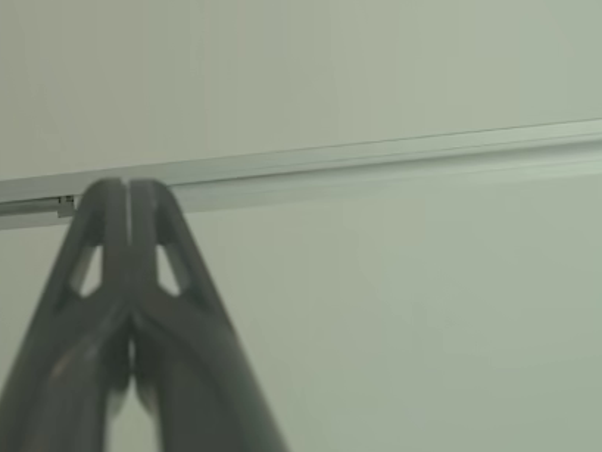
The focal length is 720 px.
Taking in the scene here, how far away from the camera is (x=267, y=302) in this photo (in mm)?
905

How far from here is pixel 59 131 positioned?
2.380 ft

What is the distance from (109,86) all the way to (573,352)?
72.2 cm

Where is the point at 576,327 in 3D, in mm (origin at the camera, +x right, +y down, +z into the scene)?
(353, 127, 1042)

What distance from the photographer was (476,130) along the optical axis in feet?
2.700

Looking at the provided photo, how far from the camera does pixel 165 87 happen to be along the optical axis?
2.395ft

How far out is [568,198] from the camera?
3.010 feet

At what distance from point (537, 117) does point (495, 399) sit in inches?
17.29

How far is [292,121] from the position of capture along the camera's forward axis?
785 mm

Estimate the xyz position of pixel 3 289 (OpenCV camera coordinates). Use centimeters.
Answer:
(-34.9, 7.8, 82.2)

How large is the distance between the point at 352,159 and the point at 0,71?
0.396 meters

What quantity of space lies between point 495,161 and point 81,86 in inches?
18.42

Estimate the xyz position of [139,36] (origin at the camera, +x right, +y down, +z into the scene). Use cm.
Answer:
(-15.7, -19.1, 69.2)

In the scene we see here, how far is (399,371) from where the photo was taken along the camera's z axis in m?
1.018

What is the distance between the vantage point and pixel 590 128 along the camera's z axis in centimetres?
85.3

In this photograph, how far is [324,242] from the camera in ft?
2.872

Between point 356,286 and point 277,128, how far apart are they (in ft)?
0.787
